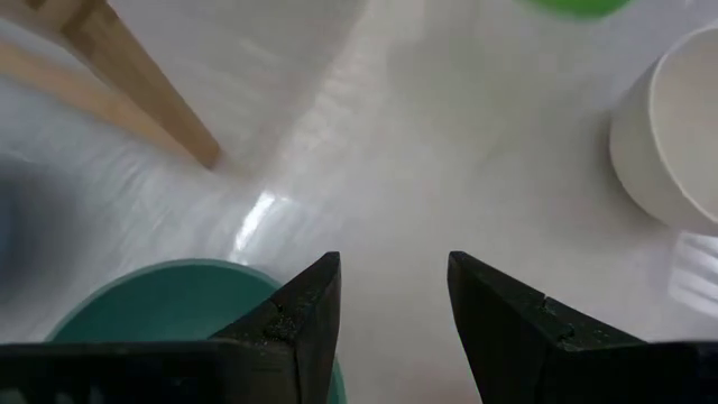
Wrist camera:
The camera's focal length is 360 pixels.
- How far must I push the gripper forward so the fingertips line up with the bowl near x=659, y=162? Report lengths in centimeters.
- approx. 14.0 cm
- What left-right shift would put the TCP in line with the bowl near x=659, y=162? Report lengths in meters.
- right 0.189 m
